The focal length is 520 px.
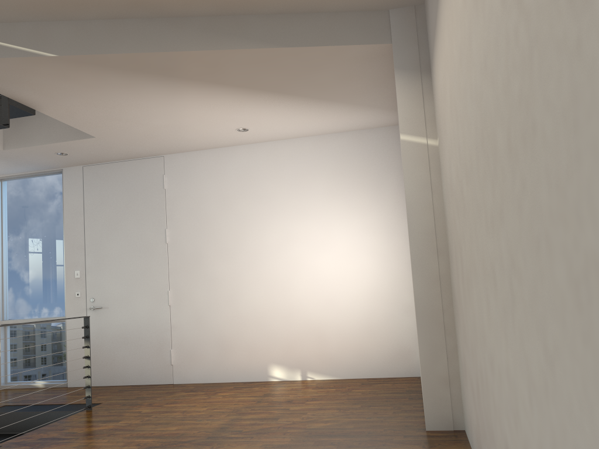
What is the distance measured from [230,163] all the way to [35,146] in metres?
1.70

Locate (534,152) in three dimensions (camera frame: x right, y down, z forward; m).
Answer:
(0.38, -0.14, 0.84)

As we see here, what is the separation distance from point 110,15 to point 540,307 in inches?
112

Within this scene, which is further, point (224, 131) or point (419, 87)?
point (224, 131)

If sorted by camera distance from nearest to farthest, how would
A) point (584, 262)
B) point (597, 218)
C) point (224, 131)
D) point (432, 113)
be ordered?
point (597, 218), point (584, 262), point (432, 113), point (224, 131)

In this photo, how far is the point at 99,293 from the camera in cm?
510

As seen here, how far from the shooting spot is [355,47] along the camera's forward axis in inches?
120

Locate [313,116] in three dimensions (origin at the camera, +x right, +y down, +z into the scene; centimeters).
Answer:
(11, -99, 423)

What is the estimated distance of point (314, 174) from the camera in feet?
15.5

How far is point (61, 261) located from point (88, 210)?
61cm

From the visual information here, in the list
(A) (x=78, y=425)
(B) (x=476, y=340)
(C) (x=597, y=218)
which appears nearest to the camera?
(C) (x=597, y=218)

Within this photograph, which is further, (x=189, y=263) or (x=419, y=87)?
(x=189, y=263)

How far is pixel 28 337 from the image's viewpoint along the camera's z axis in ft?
17.5

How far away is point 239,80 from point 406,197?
1372 mm

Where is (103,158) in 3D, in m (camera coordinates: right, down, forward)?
(-1.91, -0.78, 5.04)

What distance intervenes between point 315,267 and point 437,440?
225 centimetres

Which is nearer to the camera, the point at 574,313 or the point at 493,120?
the point at 574,313

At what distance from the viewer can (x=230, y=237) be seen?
16.0ft

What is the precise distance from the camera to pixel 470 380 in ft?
7.33

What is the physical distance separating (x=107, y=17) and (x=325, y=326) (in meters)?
2.95

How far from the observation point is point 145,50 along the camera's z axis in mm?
2942

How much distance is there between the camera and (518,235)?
3.34 ft

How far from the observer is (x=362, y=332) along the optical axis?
4534 mm
